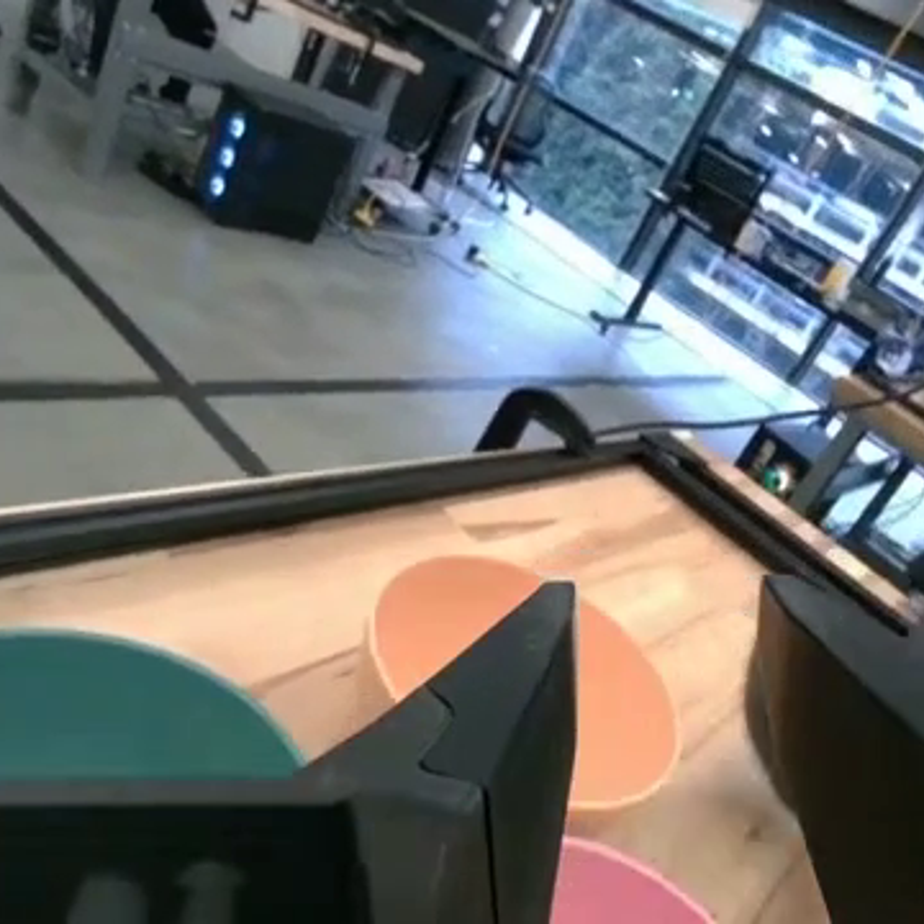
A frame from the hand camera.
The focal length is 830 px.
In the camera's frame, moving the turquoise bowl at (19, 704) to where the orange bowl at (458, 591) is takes 0.117 m to the right, 0.015 m up and 0.148 m forward.
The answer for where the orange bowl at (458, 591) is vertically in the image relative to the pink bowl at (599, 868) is up.
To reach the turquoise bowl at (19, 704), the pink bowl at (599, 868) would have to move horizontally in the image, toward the left.
